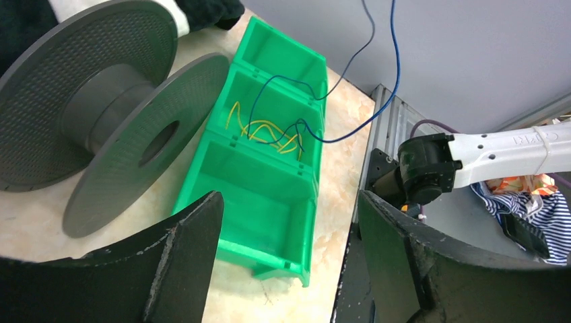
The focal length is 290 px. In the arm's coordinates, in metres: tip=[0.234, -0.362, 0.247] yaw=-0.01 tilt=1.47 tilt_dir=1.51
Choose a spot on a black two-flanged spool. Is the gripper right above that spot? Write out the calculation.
Black two-flanged spool: pixel (95, 114)
Going straight down, the gripper lands at: (198, 282)
Error right in the image ≈ -0.122 m
Error up in the image ≈ 0.088 m
Image right, in the arm's axes = (cos(yaw), sin(yaw)) = (cos(-0.01), sin(-0.01)) = (1.000, -0.010)
Image up, in the arm's axes = (-sin(yaw), cos(yaw)) = (0.010, 1.000)
Move = error right × image right + error up × image up = -0.122 × (1.000, -0.010) + 0.088 × (0.010, 1.000) = (-0.121, 0.089) m
New position = tip + move = (0.234, -0.362) + (-0.121, 0.089) = (0.113, -0.273) m
Length of the move = √((-0.121)² + 0.089²) = 0.150 m
Lined up (within 0.02 m)? 0.150 ≥ 0.02, so no
